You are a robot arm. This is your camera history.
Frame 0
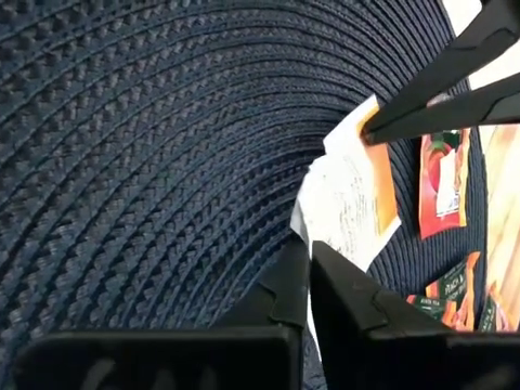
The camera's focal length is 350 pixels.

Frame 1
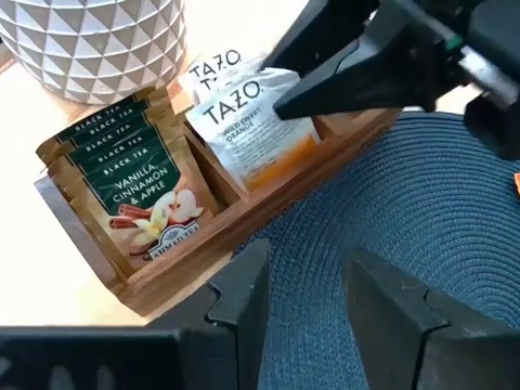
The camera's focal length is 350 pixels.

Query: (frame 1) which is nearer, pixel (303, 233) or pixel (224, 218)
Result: Pixel (224, 218)
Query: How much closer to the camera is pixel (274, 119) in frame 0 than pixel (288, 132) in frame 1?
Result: 10.8 cm
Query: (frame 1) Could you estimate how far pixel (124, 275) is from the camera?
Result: Roughly 18.4 cm
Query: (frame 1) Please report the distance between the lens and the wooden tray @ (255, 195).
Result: Roughly 21.4 cm
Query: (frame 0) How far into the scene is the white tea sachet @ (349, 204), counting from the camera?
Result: Roughly 12.7 cm
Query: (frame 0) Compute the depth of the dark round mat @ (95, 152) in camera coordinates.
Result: Roughly 8.1 cm
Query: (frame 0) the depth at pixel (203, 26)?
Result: Roughly 9.5 cm
